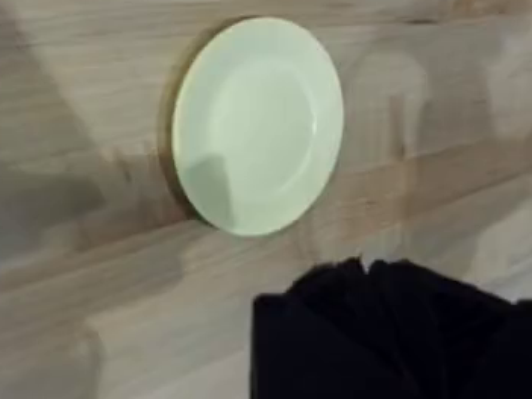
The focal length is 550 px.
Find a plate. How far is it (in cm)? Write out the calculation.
Pixel: (259, 113)
Endpoints: (257, 18), (257, 234)
Size in pixels = 234 − 18 = 216 px
Physical size ≈ 11.4 cm
Distance from the camera = focal length × physical size / size in pixels = 550 × 11.4 / 216 = 29.0 cm
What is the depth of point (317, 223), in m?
0.351
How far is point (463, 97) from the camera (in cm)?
40.9
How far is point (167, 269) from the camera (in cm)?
29.1
